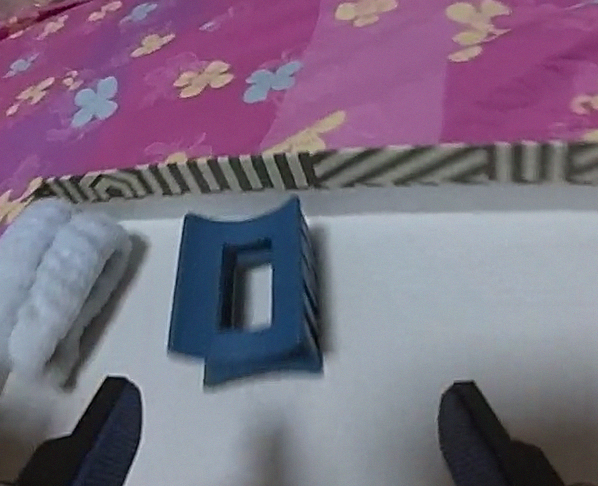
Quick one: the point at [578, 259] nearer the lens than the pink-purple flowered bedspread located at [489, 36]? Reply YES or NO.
YES
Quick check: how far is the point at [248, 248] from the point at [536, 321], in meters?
0.110
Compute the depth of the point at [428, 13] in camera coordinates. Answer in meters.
0.317
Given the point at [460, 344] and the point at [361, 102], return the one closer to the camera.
point at [460, 344]
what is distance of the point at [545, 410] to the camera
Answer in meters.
0.160
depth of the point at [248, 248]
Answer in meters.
0.210
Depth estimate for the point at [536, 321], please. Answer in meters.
0.179
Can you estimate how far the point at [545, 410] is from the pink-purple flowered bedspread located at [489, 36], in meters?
0.211
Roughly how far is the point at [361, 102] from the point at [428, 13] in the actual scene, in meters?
0.094
